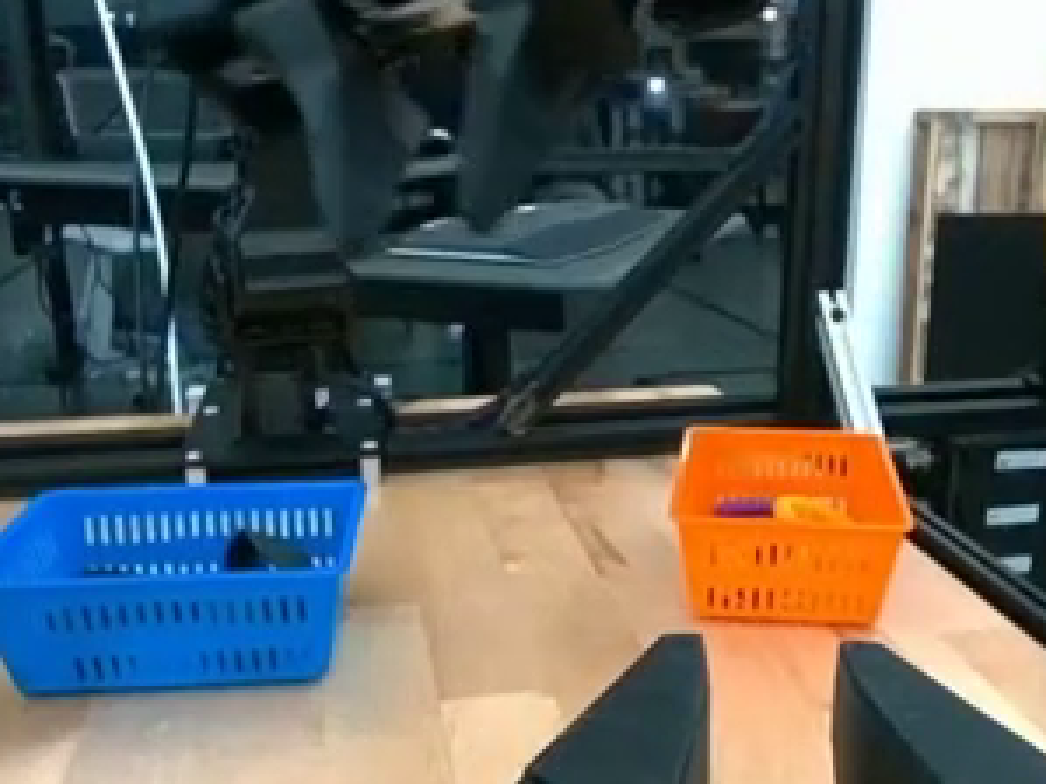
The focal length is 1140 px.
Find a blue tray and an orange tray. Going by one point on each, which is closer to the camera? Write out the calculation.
Blue tray: at (180, 621), depth ~ 45.4 cm
Orange tray: at (771, 568), depth ~ 52.8 cm
Depths: 45.4 < 52.8
Closer to the camera: blue tray
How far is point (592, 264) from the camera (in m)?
1.04
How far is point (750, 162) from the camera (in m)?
0.73
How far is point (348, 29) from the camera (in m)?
0.34
